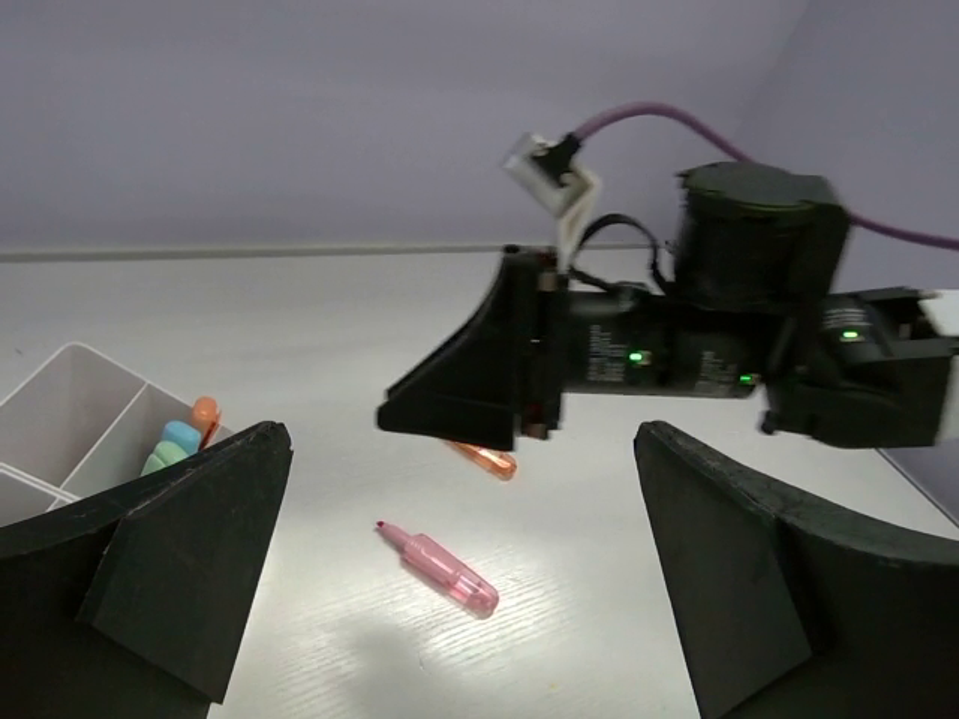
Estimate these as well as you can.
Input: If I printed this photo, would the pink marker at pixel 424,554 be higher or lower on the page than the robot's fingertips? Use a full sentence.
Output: The pink marker at pixel 424,554 is lower in the photo.
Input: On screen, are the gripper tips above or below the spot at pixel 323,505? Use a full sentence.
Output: The gripper tips appear above the spot at pixel 323,505 in the picture.
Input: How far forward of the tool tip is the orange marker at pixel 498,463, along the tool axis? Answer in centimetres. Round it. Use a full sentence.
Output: The approach-axis offset between the TCP and the orange marker at pixel 498,463 is 20 cm.
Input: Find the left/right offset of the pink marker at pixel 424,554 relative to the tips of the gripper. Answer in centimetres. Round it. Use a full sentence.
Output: Seen from the wrist camera, the pink marker at pixel 424,554 is offset from the fingertips by 4 cm left.
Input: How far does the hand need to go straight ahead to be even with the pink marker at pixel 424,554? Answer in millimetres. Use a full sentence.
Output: The approach depth from the fingertips to the pink marker at pixel 424,554 is about 97 mm.
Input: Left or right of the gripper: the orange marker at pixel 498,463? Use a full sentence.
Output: To bring the tool in line with the orange marker at pixel 498,463, nudge it right.
